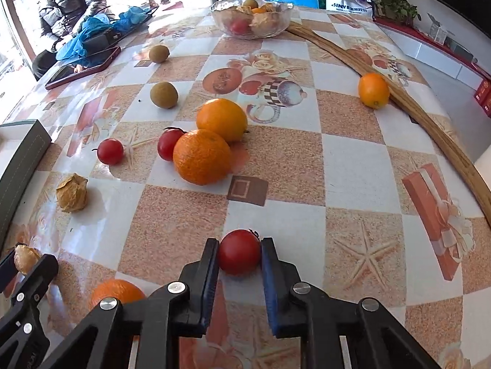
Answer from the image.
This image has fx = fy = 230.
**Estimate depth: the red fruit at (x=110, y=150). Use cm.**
15.6 centimeters.

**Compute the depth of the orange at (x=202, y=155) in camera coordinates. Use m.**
0.131 meters.

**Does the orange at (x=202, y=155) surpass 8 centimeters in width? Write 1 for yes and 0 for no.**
0

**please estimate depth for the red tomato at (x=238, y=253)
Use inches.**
4.3 inches.

